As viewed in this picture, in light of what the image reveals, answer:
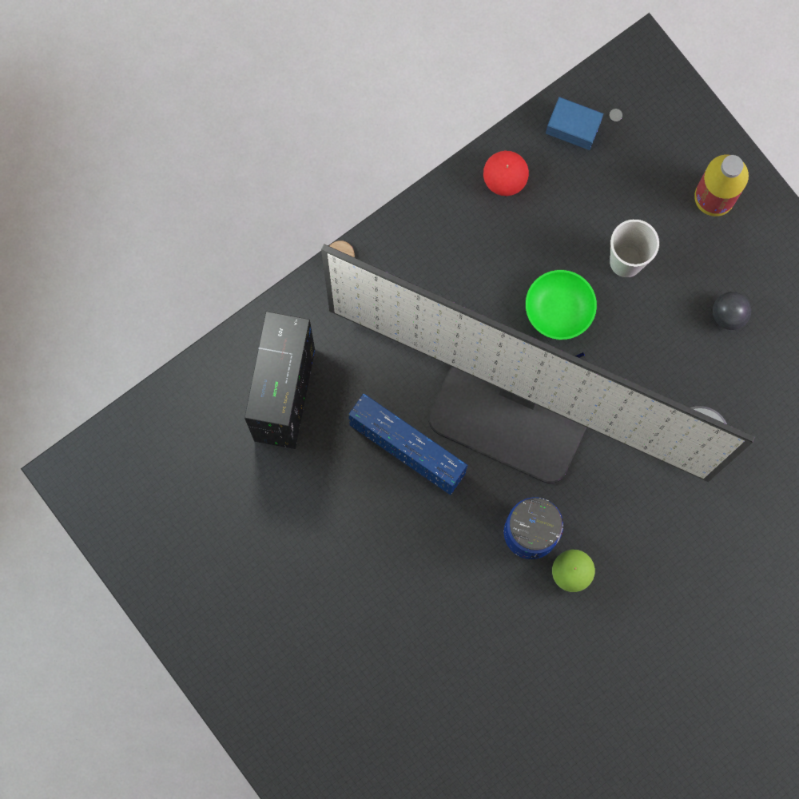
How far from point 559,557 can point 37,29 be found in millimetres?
1672

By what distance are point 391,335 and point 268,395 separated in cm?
21.1

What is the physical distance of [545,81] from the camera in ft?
13.12

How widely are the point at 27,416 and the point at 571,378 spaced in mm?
1504

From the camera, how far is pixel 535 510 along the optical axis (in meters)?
2.93

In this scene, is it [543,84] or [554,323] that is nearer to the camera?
[554,323]

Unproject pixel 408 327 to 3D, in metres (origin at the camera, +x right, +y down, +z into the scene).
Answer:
(0.013, -0.098, 2.845)

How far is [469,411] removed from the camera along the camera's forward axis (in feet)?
10.04

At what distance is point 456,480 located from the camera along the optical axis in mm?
2953

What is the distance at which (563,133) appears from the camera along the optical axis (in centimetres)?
310.9

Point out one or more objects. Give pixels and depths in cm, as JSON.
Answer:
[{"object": "block", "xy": [574, 123], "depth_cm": 310.5}, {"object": "bottle", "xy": [721, 184], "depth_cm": 299.7}]

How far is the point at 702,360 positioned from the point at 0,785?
1554 mm

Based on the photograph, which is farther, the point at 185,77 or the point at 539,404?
the point at 185,77

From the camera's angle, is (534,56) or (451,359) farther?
(534,56)

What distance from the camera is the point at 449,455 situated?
116.46 inches

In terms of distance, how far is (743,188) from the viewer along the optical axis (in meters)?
3.01

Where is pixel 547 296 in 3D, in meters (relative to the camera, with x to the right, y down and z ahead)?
(0.221, -0.155, 3.097)

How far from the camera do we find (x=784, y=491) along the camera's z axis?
3052mm
